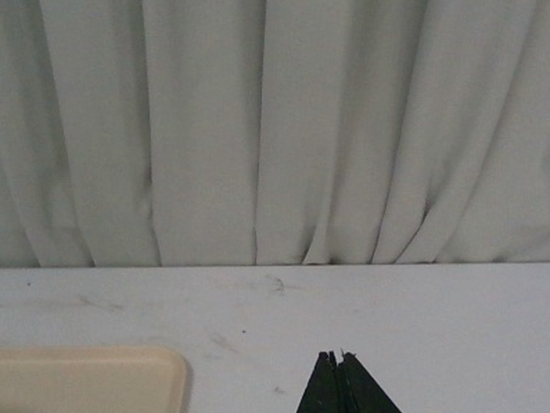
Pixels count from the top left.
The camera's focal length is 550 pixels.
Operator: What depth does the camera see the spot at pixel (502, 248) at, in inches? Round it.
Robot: approx. 23 in
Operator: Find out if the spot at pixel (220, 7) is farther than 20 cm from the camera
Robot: yes
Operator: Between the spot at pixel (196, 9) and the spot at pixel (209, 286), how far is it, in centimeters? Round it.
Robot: approx. 27 cm
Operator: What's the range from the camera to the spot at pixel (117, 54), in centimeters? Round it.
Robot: approx. 46 cm
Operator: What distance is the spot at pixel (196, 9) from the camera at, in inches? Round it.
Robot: approx. 17 in
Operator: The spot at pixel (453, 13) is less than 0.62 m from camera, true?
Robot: yes
